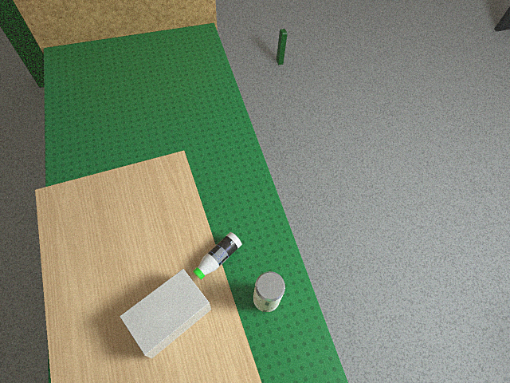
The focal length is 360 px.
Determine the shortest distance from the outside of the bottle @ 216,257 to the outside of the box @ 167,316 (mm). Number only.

18

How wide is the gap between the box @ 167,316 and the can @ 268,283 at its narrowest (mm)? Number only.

104

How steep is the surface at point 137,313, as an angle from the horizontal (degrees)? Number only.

0

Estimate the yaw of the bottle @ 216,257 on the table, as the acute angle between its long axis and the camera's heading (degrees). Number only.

39

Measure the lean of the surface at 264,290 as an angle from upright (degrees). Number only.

89

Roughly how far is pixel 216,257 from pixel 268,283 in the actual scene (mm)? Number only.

166

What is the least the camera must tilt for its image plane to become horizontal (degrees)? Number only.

30

